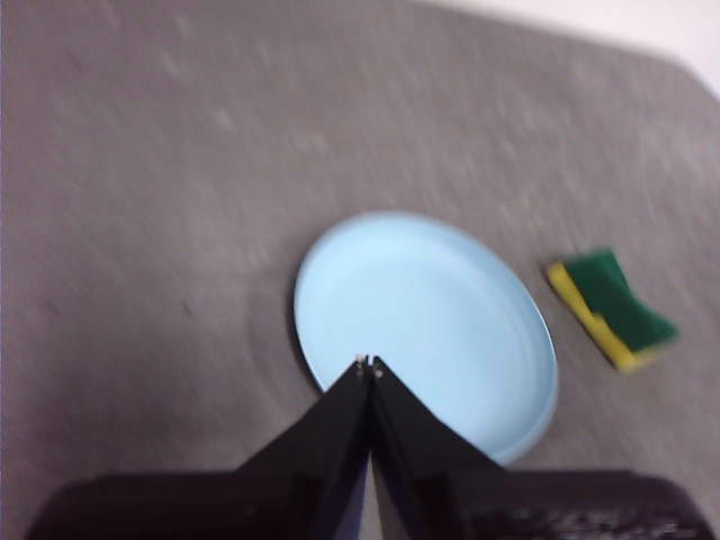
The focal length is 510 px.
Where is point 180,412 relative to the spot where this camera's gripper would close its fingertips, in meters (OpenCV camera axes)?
(-0.106, 0.053, 0.157)

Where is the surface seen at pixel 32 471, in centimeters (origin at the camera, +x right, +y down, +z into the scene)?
(-16.3, 9.8, 24.8)

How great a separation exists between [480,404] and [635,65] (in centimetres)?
79.7

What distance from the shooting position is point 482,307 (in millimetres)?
413

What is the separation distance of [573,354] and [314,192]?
0.841ft

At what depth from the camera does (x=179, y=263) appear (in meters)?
0.343

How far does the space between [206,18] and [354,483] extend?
53.6cm

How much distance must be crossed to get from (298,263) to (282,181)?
3.32 inches

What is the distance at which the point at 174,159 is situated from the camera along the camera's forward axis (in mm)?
395

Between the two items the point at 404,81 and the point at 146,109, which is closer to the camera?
the point at 146,109

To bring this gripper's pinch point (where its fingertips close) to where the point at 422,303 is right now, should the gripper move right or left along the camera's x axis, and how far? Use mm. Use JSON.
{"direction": "right", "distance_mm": 42}

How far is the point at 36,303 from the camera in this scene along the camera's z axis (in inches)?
11.60

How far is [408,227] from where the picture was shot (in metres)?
0.416

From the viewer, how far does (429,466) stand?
0.261 feet

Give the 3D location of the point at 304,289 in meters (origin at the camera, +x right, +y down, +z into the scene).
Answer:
(-0.044, 0.013, 0.353)

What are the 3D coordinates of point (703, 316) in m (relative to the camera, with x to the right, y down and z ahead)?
(0.345, 0.048, 0.529)

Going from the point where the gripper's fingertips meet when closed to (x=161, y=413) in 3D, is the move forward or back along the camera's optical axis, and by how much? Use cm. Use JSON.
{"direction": "forward", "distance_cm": 15.2}

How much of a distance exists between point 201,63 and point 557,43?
23.55 inches

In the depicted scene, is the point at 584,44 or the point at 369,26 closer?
the point at 369,26

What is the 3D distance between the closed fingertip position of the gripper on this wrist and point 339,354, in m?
0.212

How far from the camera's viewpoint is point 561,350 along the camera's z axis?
42.9cm

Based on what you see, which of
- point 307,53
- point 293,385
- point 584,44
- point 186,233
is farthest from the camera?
point 584,44

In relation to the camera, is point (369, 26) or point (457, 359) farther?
point (369, 26)

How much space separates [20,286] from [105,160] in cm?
11.6

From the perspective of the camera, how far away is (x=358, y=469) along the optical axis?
4.20 inches

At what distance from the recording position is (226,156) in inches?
16.39

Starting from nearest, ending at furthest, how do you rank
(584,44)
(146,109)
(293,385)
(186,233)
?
(293,385) → (186,233) → (146,109) → (584,44)
